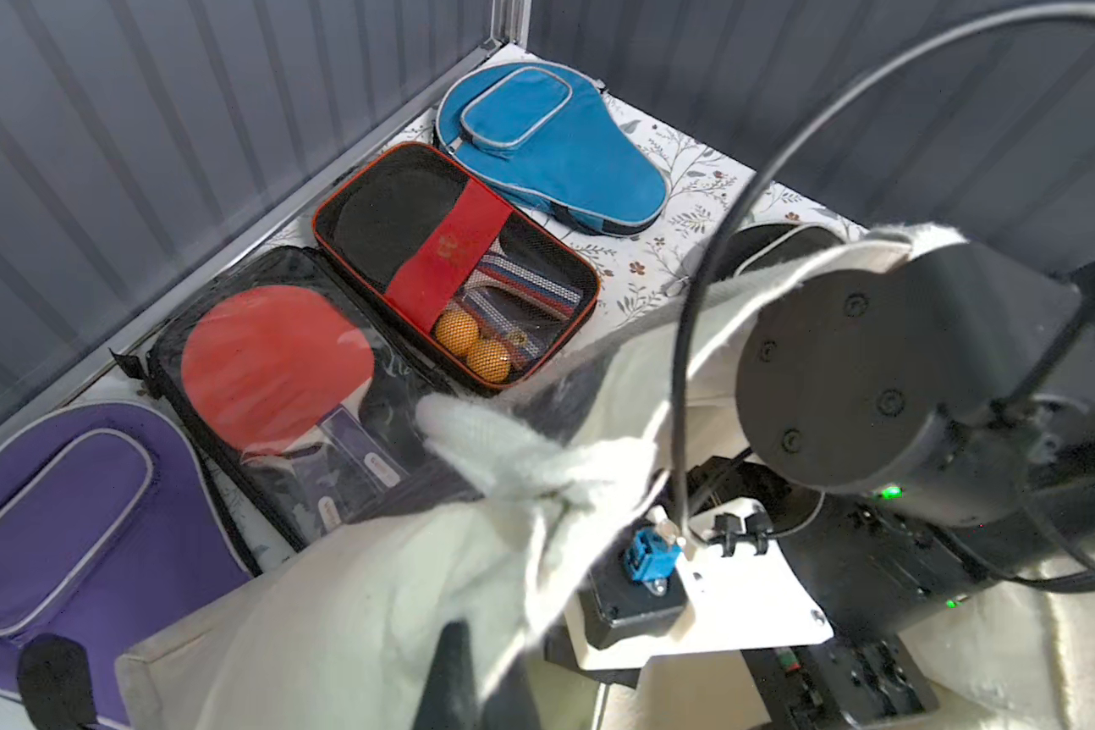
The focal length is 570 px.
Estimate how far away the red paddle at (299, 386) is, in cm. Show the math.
Actual size ≈ 13.9 cm
Endpoints: (284, 455), (320, 296)
Size in pixels = √((320 - 284)² + (455 - 296)²) = 163 px
Distance from the camera = focal length · actual size / size in pixels = 570 · 13.9 / 163 = 48.6 cm
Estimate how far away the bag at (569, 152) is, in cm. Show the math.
Actual size ≈ 28.4 cm
Endpoints: (459, 79), (659, 213)
Size in pixels = √((659 - 459)² + (213 - 79)²) = 241 px
Distance from the camera = focal length · actual size / size in pixels = 570 · 28.4 / 241 = 67.2 cm
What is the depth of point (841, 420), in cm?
14.7
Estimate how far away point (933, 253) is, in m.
0.141
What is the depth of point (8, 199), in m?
0.414
